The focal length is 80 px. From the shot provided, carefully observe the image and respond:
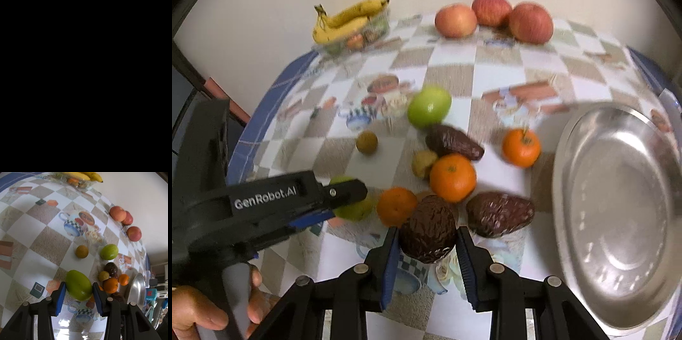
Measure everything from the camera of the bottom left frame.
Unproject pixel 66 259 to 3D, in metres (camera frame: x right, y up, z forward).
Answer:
(-0.034, -0.006, 0.151)

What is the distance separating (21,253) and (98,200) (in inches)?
13.79

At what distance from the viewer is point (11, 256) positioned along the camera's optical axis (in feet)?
0.308

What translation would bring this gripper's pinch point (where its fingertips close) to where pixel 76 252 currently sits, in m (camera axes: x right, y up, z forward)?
(-0.005, 0.052, 0.028)

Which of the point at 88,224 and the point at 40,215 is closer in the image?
the point at 40,215

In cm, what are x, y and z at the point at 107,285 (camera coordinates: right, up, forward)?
(5.5, -6.5, 16.7)

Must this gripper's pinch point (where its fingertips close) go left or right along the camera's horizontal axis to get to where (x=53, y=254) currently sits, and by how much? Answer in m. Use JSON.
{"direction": "left", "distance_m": 0.047}

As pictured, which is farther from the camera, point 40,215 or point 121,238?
point 121,238

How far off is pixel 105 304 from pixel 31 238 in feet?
0.509

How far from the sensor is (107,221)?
0.254 meters

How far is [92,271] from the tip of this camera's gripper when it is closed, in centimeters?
5.9

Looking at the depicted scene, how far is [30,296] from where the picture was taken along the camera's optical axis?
0.097 meters

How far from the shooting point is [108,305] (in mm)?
69

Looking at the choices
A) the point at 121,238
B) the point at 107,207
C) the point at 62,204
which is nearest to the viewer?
the point at 62,204

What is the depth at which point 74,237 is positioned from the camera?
0.174 meters

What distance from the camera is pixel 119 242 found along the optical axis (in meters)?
0.259

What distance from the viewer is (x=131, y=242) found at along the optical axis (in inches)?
13.64

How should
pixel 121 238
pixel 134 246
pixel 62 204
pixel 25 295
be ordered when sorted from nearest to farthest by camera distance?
pixel 25 295, pixel 62 204, pixel 121 238, pixel 134 246

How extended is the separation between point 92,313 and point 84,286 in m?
0.106

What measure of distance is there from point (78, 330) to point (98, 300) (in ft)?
0.412

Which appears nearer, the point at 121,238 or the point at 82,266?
the point at 82,266

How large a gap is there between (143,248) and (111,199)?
0.384 m

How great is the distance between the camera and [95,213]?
23.3 cm

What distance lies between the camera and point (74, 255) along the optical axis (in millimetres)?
162

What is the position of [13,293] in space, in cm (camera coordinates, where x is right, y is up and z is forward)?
(-11.8, -6.0, 8.1)

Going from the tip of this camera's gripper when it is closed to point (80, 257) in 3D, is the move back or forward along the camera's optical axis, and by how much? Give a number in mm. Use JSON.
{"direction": "forward", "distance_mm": 28}

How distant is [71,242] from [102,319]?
214 mm
